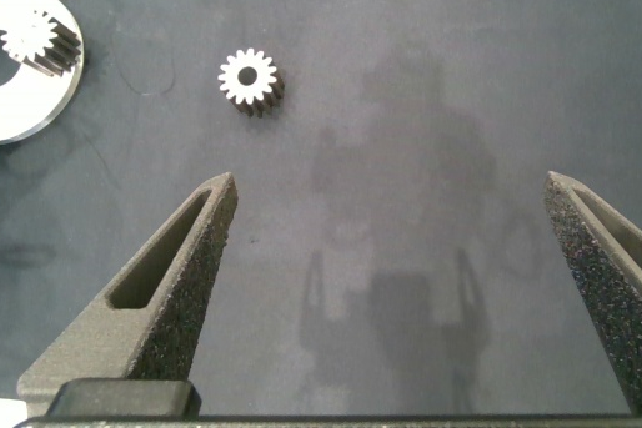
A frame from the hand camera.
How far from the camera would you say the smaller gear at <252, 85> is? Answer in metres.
About 0.286m.

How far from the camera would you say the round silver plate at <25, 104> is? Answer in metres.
About 0.312m.

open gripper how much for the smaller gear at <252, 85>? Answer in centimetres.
About 4.7cm.

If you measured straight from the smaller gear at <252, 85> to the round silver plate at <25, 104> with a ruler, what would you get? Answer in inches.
About 7.3in.

